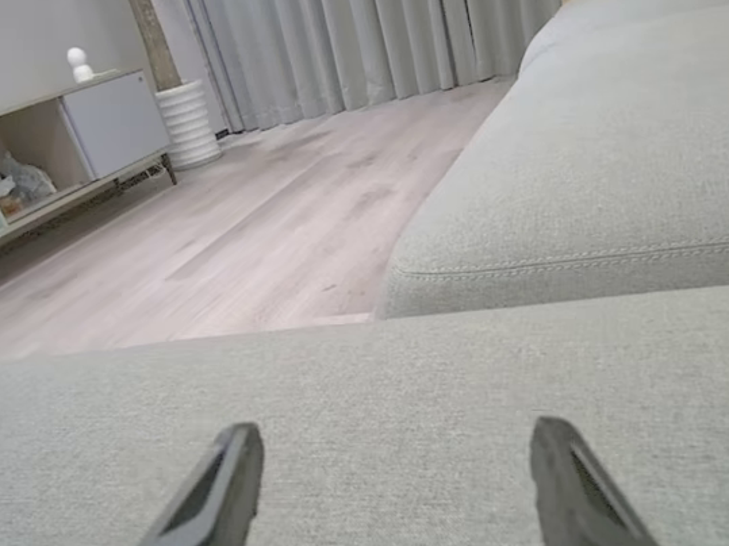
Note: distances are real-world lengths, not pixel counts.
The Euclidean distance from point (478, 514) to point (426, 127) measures 2.68 meters.
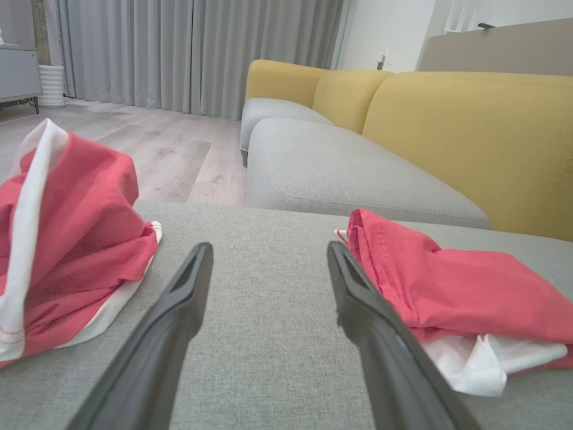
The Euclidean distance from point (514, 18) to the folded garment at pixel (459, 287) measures 1.81 meters.
